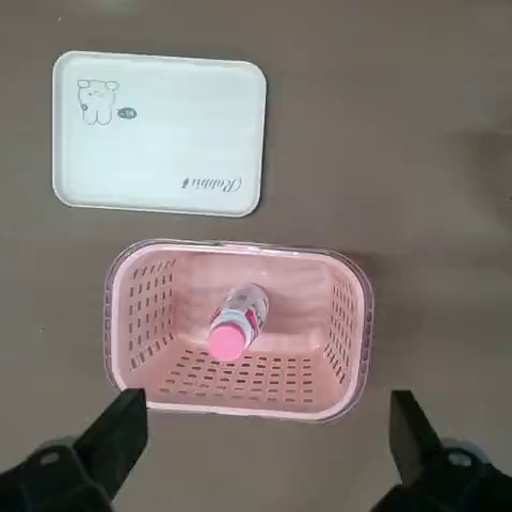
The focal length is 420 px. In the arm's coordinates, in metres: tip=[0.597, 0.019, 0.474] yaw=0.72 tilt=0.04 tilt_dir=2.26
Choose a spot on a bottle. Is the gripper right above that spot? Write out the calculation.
Bottle: pixel (239, 323)
Going straight down, the gripper lands at: (292, 268)
Gap right in the image ≈ -0.055 m
Gap up in the image ≈ -0.041 m
Image right, in the arm's axes = (cos(yaw), sin(yaw)) = (cos(0.72), sin(0.72)) = (0.752, 0.659)
Image up, in the arm's axes = (-sin(yaw), cos(yaw)) = (-0.659, 0.752)
Move = gap right × image right + gap up × image up = -0.055 × (0.752, 0.659) + (-0.041) × (-0.659, 0.752) = (-0.014, -0.067) m
Goal = tip + move = (0.597, 0.019) + (-0.014, -0.067) = (0.583, -0.048) m
Length of the move = √((-0.014)² + (-0.067)²) = 0.068 m
Lined up (within 0.02 m)? 0.068 ≥ 0.02, so no
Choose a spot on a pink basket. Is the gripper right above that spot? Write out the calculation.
Pink basket: pixel (239, 410)
Going straight down, the gripper lands at: (292, 268)
Gap right in the image ≈ -0.060 m
Gap up in the image ≈ -0.148 m
Image right, in the arm's axes = (cos(yaw), sin(yaw)) = (cos(0.72), sin(0.72)) = (0.752, 0.659)
Image up, in the arm's axes = (-sin(yaw), cos(yaw)) = (-0.659, 0.752)
Move = gap right × image right + gap up × image up = -0.060 × (0.752, 0.659) + (-0.148) × (-0.659, 0.752) = (0.052, -0.151) m
Goal = tip + move = (0.597, 0.019) + (0.052, -0.151) = (0.649, -0.132) m
Length of the move = √(0.052² + (-0.151)²) = 0.160 m
Lined up (within 0.02 m)? 0.160 ≥ 0.02, so no
